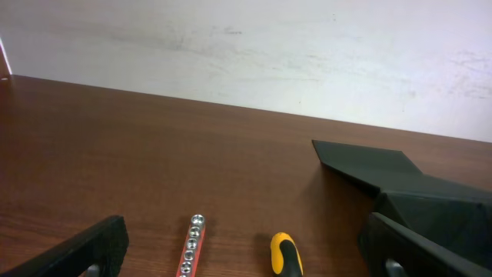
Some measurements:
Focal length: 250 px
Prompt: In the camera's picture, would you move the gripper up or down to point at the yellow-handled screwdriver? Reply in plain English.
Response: Down, in its own frame.

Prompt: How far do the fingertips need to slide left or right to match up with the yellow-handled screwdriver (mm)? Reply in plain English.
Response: 39 millimeters to the right.

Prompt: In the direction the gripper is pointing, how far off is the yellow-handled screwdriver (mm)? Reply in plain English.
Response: 96 millimeters in the pointing direction.

